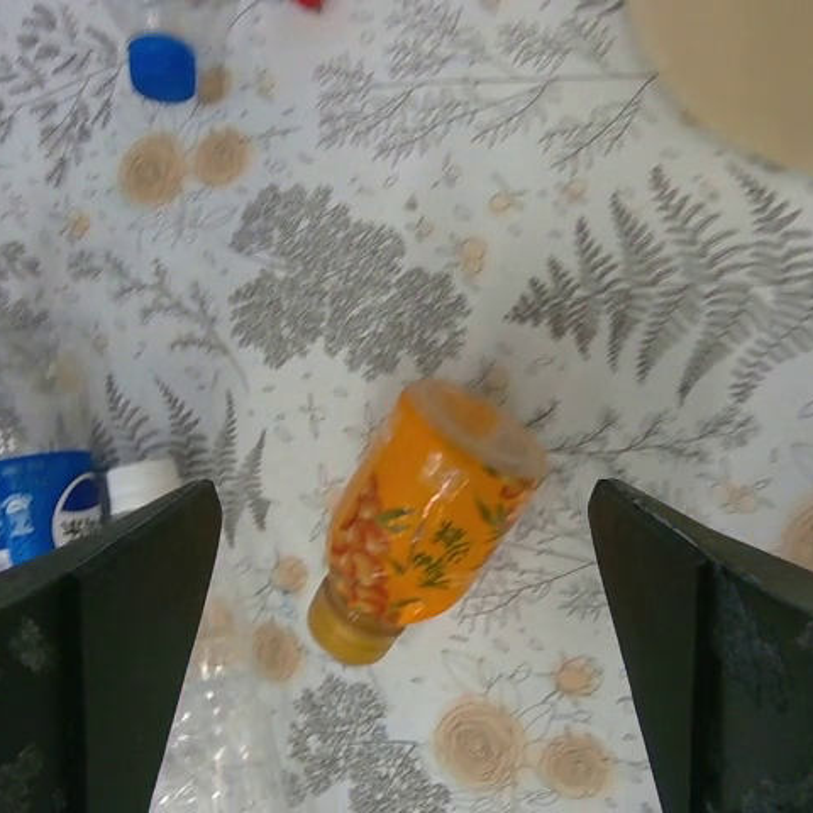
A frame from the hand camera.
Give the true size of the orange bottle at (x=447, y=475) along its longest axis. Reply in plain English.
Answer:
Around 0.123 m, longest side.
